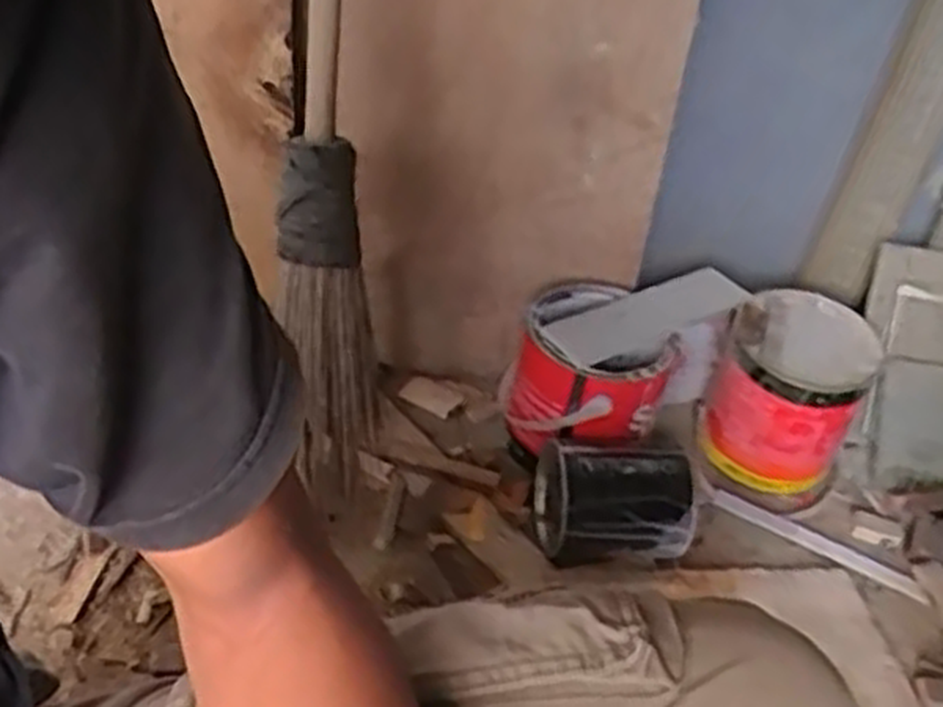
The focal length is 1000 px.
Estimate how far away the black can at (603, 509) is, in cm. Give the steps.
Opposite edges: (532, 501), (694, 501)
Physical size ~ 15.0 cm
Apparent size = 694 - 532 = 162 px
Depth = focal length * physical size / apparent size = 1000 * 15.0 / 162 = 92.6 cm
